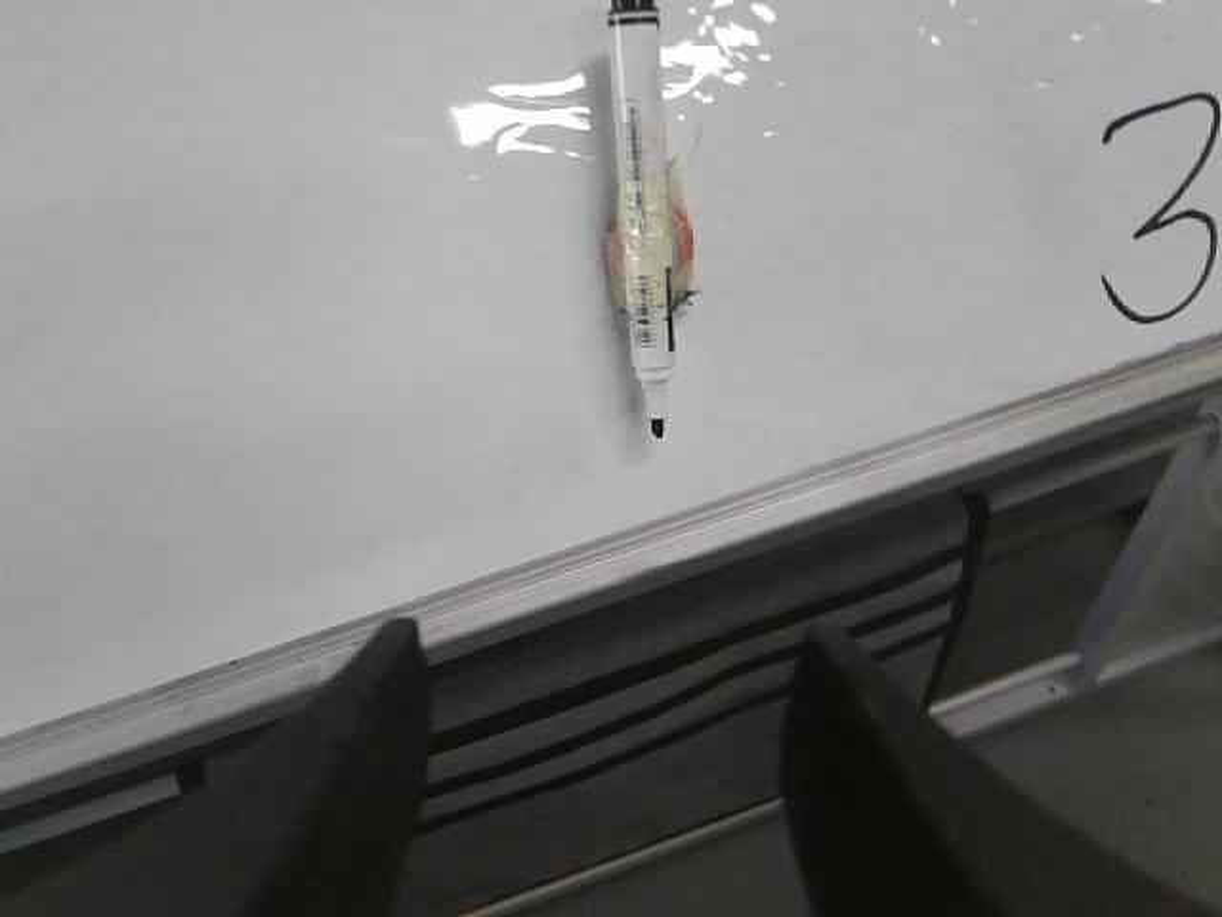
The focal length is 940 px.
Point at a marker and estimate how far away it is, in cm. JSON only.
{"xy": [642, 205], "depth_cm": 29.3}
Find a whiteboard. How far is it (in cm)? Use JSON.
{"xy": [316, 377], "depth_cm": 30.7}
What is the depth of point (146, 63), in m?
0.276
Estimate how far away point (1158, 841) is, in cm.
104.5
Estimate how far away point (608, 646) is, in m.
0.449
